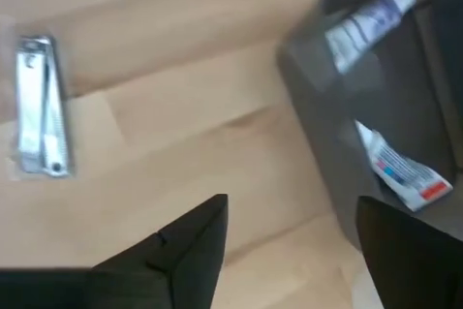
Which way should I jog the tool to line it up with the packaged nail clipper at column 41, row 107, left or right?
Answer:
left
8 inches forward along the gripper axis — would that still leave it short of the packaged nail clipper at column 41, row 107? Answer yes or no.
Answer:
no
